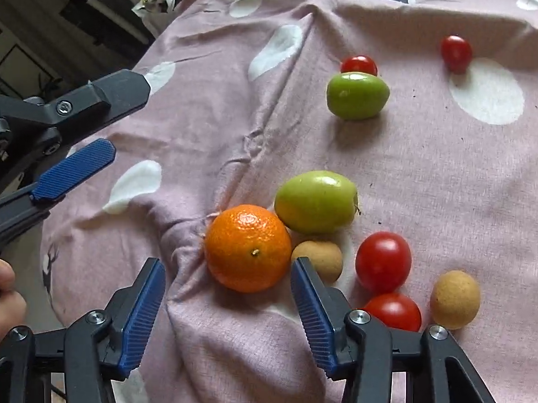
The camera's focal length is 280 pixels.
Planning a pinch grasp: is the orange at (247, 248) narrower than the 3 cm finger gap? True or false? False.
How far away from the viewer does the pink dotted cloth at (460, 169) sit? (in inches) 4.9 in.
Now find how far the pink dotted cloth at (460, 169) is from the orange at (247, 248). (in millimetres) 133 mm.
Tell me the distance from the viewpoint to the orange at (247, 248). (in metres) 0.127 m.
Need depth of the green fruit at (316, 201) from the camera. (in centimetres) 12.9 cm.
